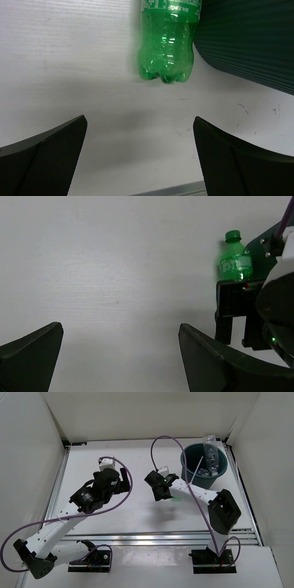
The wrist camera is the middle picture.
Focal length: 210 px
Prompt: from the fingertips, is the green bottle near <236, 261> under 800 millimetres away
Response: yes

